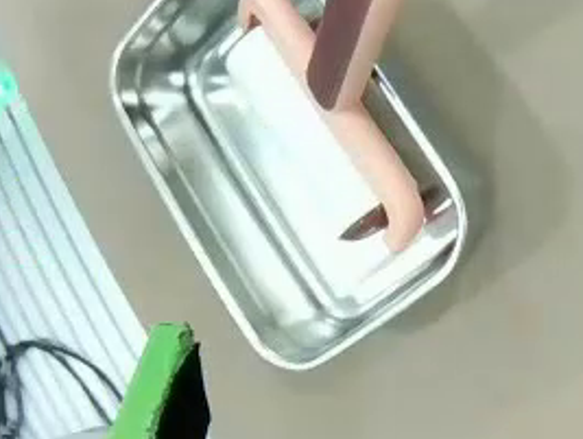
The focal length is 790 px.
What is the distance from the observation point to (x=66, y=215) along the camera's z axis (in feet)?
2.406

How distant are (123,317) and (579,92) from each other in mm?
499

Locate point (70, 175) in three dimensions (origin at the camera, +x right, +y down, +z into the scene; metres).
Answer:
(-0.145, -0.026, 0.505)

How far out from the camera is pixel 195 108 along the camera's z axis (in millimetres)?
427

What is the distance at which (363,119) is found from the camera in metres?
0.321

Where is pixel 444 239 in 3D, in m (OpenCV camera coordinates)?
(0.070, 0.009, 0.359)

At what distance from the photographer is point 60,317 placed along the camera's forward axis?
0.759 m

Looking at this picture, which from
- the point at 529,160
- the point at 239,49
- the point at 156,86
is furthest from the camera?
the point at 156,86

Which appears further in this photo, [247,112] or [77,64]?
[77,64]

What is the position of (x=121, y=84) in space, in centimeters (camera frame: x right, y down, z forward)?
(-8.8, -6.7, 39.2)

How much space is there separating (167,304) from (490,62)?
9.54 inches

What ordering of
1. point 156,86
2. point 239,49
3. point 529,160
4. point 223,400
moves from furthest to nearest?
point 223,400 > point 156,86 > point 239,49 > point 529,160

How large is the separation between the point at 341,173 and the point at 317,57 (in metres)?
0.061

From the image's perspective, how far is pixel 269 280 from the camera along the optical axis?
39.4 cm

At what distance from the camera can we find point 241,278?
0.381 meters

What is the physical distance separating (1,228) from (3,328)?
0.360 ft

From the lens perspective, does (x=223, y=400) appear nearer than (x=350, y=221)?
No

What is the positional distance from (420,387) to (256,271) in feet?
0.326

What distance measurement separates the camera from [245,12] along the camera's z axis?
1.176 ft

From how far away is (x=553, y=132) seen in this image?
33.1 cm

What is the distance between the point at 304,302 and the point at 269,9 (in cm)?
14.6

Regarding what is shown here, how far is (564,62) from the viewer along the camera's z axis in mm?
323

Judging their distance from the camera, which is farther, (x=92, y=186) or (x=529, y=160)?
(x=92, y=186)
